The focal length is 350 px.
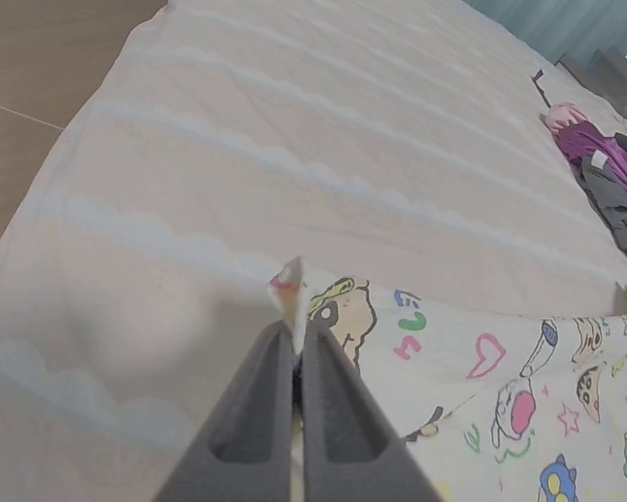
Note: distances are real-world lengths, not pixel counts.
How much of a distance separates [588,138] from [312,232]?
53.5 centimetres

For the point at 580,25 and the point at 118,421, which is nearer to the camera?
the point at 118,421

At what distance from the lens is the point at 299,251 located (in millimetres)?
184

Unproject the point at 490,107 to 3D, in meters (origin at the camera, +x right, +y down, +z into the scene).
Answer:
(0.252, -0.186, 0.427)

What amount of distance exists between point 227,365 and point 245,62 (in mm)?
217

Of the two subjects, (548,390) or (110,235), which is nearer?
(110,235)

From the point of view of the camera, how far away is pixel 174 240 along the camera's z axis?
15.8 centimetres

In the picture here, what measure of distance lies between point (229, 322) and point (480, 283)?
0.568 ft

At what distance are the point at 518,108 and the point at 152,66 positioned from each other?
0.546 meters

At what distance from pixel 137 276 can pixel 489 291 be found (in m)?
0.218

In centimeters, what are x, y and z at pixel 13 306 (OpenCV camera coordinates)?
(-12.3, 3.2, 12.0)

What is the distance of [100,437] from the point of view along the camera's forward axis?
4.41 inches

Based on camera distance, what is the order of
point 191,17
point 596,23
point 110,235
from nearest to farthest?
point 110,235 < point 191,17 < point 596,23

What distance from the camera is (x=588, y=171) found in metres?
0.441

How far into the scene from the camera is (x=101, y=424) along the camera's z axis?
0.114m

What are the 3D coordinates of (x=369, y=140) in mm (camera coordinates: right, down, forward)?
(45, -85, 261)

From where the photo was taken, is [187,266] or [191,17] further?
[191,17]

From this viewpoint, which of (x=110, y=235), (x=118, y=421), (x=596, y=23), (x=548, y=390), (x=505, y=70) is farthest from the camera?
(x=596, y=23)

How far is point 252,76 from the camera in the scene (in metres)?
0.236

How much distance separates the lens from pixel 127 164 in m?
0.166

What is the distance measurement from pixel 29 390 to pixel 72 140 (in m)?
0.148

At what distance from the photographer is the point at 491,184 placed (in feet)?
1.030

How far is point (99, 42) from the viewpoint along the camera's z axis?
2.294 ft
